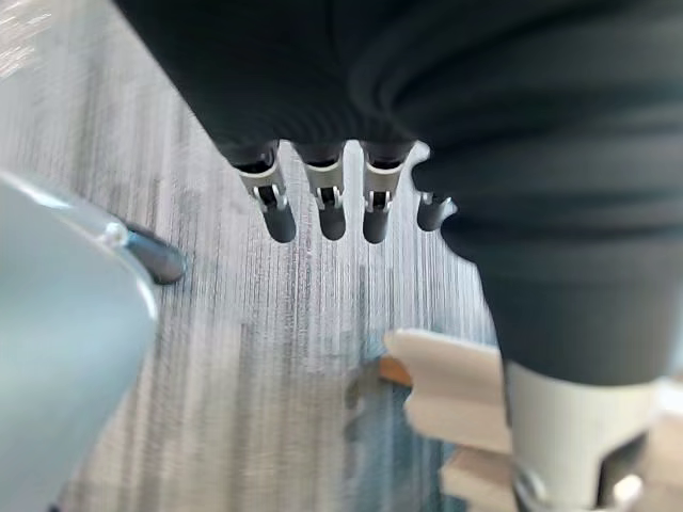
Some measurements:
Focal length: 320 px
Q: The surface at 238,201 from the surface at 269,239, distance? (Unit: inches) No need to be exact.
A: 3in
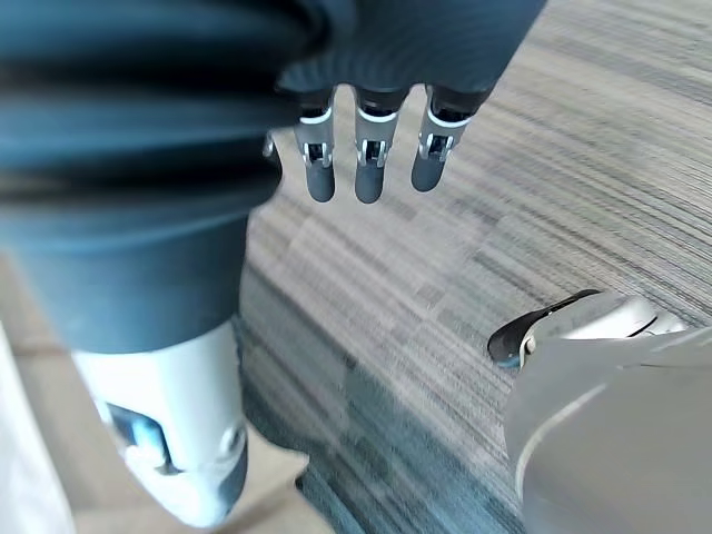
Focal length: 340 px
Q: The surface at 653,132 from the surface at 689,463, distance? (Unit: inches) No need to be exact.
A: 22in
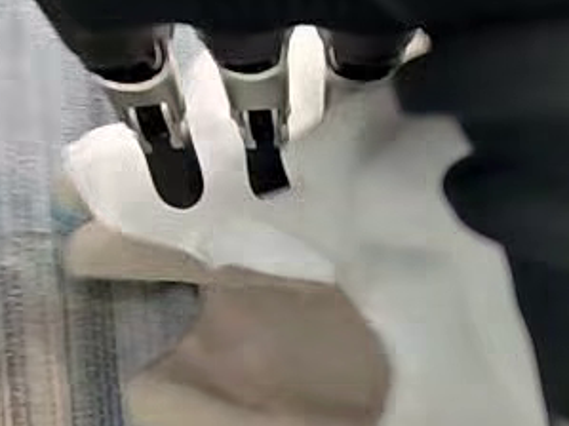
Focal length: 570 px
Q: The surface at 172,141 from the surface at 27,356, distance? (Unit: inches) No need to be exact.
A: 16in
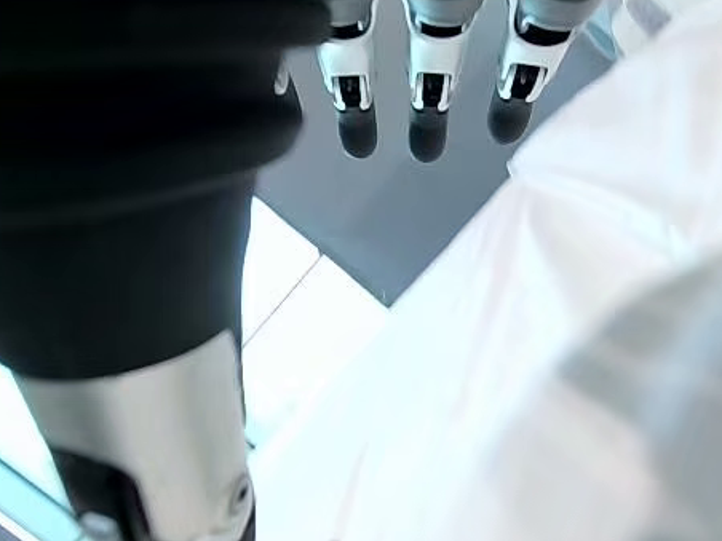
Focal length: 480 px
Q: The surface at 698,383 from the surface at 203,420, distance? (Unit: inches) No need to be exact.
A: 7in
